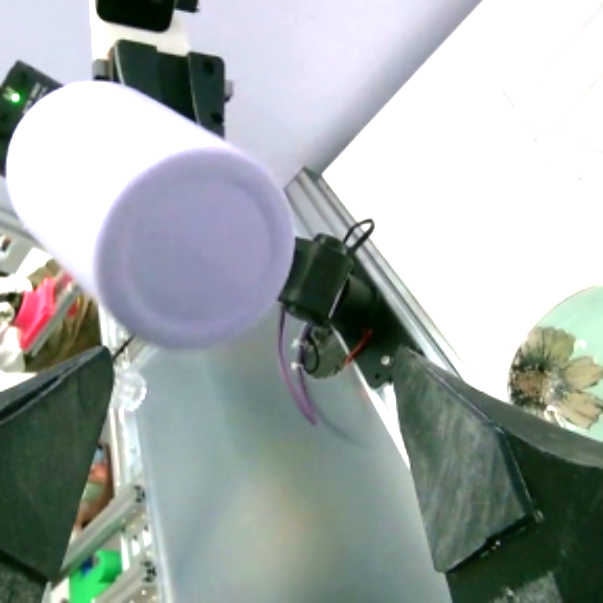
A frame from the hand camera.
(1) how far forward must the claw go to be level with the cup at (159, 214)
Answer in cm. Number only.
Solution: 1.8
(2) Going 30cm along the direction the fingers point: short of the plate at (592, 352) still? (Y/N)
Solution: N
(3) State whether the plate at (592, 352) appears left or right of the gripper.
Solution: right
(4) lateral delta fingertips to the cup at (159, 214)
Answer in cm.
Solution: left 2.4
